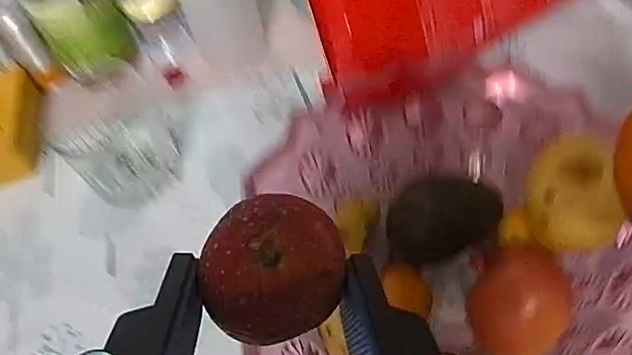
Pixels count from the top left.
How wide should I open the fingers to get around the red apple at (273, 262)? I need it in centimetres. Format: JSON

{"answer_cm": 3.1}

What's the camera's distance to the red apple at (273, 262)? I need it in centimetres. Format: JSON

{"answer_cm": 10.2}

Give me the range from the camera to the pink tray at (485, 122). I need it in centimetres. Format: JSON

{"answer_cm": 33.4}

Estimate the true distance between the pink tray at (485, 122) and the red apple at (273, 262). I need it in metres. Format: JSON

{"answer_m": 0.281}

